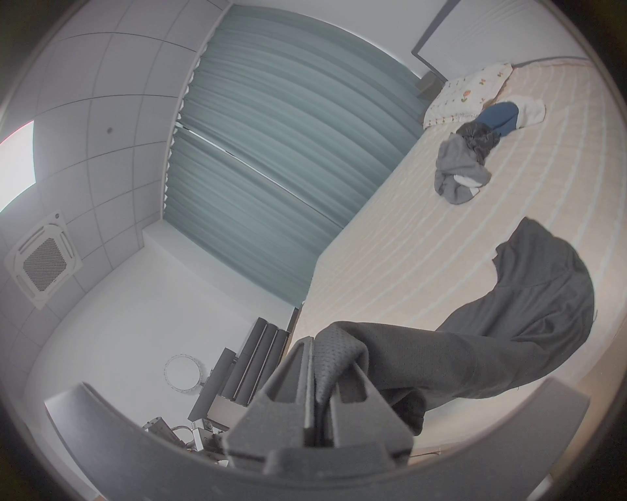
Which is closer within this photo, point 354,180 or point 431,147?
point 431,147

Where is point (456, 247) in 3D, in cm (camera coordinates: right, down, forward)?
(37.8, -1.1, 36.2)

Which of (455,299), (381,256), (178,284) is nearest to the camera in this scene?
(455,299)

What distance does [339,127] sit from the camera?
1336 mm

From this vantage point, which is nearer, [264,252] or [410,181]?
[410,181]

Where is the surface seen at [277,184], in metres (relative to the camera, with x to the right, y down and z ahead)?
(-0.380, -0.724, 1.743)

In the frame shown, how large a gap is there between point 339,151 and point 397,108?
2.264 ft

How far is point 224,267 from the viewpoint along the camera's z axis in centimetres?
257.5

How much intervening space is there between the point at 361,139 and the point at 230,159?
143.4 cm

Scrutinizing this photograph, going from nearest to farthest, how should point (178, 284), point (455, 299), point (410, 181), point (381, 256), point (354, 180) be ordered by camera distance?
point (455, 299) < point (381, 256) < point (410, 181) < point (354, 180) < point (178, 284)

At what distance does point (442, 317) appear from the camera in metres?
0.303

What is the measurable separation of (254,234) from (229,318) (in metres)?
1.325

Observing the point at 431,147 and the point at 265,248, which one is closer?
the point at 431,147

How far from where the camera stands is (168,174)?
190.4 cm

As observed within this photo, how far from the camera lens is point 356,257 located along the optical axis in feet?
3.013

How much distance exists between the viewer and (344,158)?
148.6cm

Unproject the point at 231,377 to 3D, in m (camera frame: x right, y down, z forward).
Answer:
(-0.966, 1.506, 1.601)

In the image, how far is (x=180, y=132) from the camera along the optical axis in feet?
5.049

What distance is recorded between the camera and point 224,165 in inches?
67.53

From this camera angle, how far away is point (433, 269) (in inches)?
15.83

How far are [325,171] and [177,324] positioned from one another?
8.892 feet

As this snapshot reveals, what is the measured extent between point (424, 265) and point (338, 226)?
1474 mm

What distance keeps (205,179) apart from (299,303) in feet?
7.620
